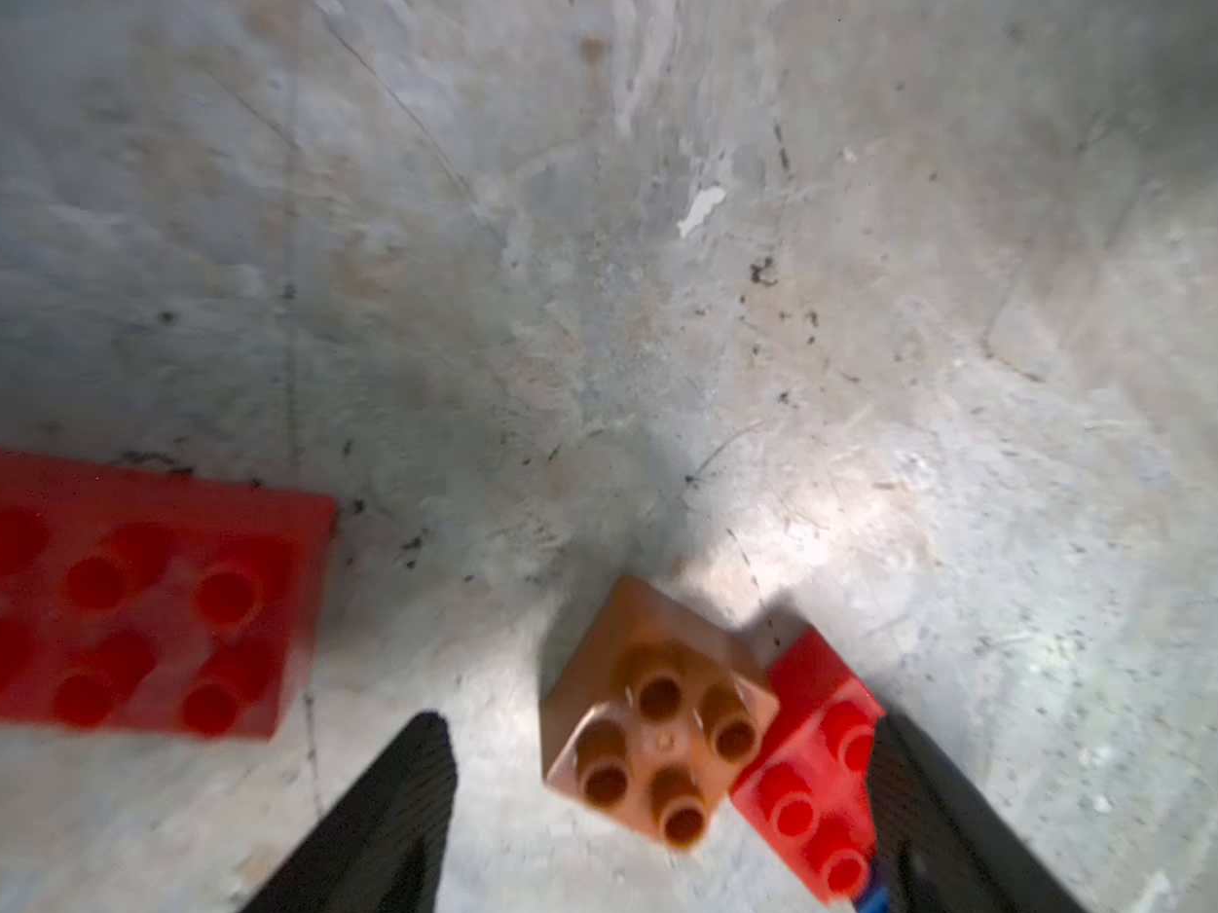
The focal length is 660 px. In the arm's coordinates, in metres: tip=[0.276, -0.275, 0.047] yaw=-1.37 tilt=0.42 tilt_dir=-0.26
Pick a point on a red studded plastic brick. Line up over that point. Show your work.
Red studded plastic brick: pixel (798, 793)
Going straight down, the gripper lands at: (640, 666)
Offset right in the picture: about 0.030 m
Offset up in the picture: about -0.028 m
Picture right, in the arm's axes = (cos(yaw), sin(yaw)) = (cos(-1.37), sin(-1.37)) = (0.199, -0.980)
Picture up, in the arm's axes = (-sin(yaw), cos(yaw)) = (0.980, 0.199)
Move = offset right * picture right + offset up * picture up = 0.030 * (0.199, -0.980) + (-0.028) * (0.980, 0.199) = (-0.021, -0.035) m
Target = tip + move = (0.276, -0.275) + (-0.021, -0.035) = (0.255, -0.310) m
Length of the move = sqrt((-0.021)^2 + (-0.035)^2) = 0.041 m
Lined up before moving (within 0.02 m)? 0.041 >= 0.02, so no
